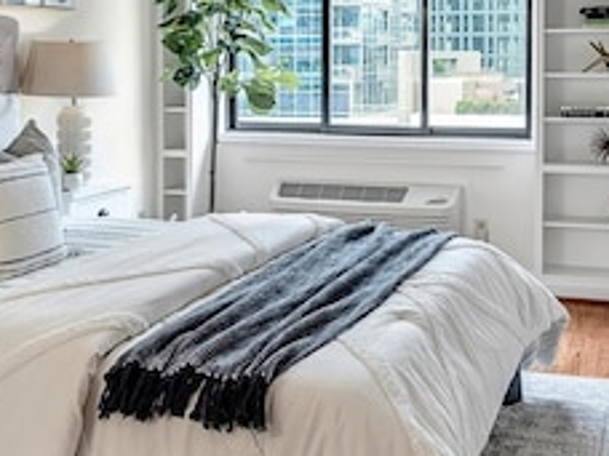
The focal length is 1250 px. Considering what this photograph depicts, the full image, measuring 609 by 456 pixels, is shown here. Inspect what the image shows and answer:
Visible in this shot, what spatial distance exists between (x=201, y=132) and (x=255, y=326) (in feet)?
14.3

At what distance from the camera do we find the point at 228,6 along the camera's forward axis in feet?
20.8

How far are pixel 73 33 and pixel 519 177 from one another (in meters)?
2.42

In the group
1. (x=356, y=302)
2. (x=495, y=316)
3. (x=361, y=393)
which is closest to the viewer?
(x=361, y=393)

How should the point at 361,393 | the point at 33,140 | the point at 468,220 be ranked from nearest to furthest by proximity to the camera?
the point at 361,393 < the point at 33,140 < the point at 468,220

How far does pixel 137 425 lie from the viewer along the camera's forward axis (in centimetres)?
236

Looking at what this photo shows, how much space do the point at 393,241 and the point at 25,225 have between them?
1.13 meters

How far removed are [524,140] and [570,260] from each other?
663 mm

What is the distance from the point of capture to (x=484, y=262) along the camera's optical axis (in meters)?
3.74

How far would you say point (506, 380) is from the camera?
11.0ft

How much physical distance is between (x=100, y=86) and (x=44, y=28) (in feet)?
1.89

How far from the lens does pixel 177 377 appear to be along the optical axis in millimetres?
2343

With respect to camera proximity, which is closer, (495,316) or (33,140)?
(495,316)

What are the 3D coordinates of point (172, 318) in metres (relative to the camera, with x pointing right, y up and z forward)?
(-0.29, -0.20, 2.76)

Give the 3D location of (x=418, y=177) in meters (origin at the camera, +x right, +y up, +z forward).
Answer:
(0.59, 0.27, 6.75)

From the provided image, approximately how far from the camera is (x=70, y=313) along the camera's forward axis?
104 inches

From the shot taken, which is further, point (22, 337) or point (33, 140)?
point (33, 140)

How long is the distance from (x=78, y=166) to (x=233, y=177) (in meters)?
1.94

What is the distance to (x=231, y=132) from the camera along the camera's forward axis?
710 cm

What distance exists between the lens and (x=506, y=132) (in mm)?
6803

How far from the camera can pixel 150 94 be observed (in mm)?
6721

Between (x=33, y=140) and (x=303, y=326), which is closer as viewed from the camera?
(x=303, y=326)

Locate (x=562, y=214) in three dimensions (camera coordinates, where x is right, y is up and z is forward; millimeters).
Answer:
(1311, 65, 6602)
